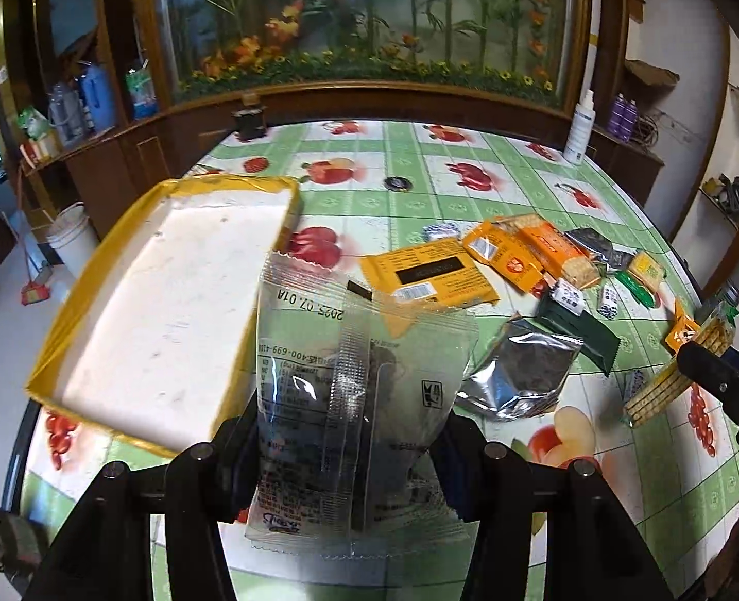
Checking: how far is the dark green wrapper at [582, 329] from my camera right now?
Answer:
The depth is 0.227 meters.
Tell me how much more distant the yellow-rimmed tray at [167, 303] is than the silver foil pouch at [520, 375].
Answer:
About 0.053 meters further away.
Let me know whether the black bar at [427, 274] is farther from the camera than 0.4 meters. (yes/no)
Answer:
no
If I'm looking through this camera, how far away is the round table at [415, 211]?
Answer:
Roughly 0.346 meters from the viewpoint.
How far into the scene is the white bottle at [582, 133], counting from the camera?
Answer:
I'd estimate 0.474 meters.
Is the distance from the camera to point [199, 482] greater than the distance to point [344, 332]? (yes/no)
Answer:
no
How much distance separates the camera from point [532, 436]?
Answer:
The camera is 0.180 meters from point [532, 436].
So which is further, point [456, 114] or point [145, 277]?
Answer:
Point [456, 114] is the more distant one.
